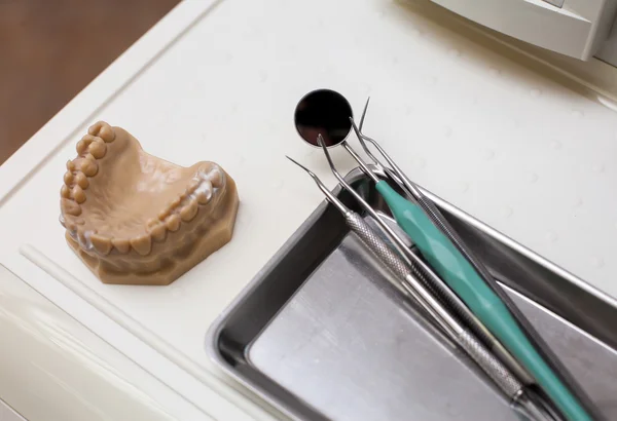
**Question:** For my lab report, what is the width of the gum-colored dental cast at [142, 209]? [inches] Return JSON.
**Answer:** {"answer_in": 2.6}

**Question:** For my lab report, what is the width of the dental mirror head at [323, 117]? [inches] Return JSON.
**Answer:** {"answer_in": 1.0}

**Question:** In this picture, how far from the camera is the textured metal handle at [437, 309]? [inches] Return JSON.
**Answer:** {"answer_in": 14.0}

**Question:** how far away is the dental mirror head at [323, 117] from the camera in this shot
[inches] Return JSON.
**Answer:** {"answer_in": 15.5}

